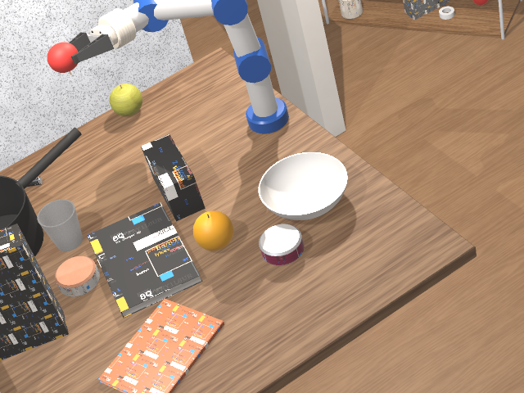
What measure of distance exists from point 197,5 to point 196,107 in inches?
13.79

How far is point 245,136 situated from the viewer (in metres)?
2.40

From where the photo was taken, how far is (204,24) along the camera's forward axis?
4360 mm

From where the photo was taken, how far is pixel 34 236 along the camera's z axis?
2.26 m

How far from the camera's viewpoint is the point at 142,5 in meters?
2.29

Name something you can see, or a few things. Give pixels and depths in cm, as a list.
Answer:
- bowl (303,186): 223.8 cm

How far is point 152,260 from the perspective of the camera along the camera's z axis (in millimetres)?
2156

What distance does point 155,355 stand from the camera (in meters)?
1.99

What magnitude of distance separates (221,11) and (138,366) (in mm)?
720

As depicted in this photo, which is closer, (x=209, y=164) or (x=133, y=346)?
(x=133, y=346)

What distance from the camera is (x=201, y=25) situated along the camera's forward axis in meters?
4.36

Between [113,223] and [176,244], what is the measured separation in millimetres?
166

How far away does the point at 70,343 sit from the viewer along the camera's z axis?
6.791 feet

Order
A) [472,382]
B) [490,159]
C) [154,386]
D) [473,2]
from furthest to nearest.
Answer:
[473,2]
[490,159]
[472,382]
[154,386]

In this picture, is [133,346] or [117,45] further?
[117,45]

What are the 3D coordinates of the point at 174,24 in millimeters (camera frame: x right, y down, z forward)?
(-230, -452, 2870)

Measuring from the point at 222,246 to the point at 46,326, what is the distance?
14.55 inches

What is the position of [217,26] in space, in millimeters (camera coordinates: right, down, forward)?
(-178, -676, 4331)
